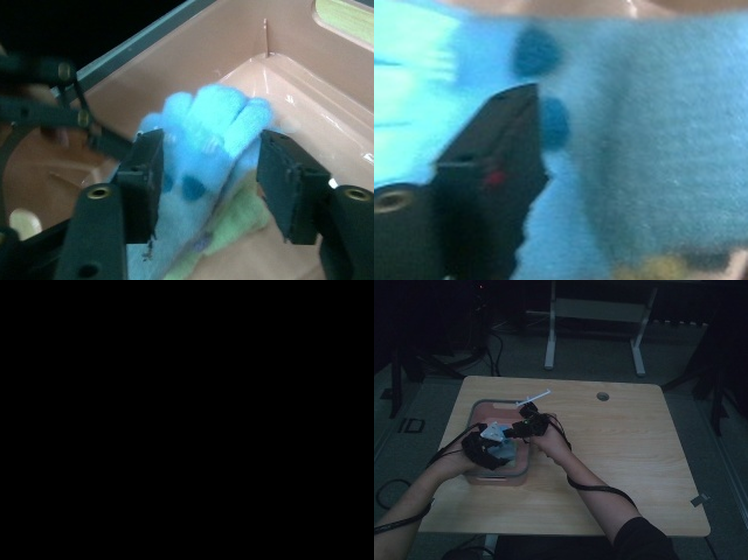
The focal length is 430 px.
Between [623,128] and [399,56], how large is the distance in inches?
2.26

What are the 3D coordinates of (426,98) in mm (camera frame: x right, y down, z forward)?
(-31, -10, 105)

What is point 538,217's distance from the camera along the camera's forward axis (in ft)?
0.312

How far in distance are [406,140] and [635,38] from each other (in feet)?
0.190

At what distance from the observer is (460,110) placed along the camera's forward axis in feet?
0.339

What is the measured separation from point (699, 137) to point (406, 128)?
0.220 feet

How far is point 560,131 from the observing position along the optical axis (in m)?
0.097

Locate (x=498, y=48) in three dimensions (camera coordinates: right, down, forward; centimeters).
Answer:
(-1.4, -2.2, 10.2)

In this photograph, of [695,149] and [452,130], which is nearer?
[695,149]

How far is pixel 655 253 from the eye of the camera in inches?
3.28

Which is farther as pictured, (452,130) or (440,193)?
(452,130)

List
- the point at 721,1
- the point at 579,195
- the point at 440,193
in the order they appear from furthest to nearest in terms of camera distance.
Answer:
the point at 721,1 > the point at 579,195 > the point at 440,193

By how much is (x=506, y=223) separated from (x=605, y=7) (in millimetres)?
136

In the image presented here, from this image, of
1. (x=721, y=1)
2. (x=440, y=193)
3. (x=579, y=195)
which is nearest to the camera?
(x=440, y=193)

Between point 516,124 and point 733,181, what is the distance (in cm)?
4.2

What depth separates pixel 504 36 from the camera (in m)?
0.103

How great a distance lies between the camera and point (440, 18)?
107 millimetres

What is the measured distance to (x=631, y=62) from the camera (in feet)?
0.308

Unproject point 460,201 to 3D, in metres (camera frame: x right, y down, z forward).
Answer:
(-0.015, 0.009, 0.071)

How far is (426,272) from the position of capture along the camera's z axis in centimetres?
5.7

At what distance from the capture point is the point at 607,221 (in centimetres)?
8.8

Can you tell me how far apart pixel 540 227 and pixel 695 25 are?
0.180 feet

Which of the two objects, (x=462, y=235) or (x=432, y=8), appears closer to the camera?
(x=462, y=235)
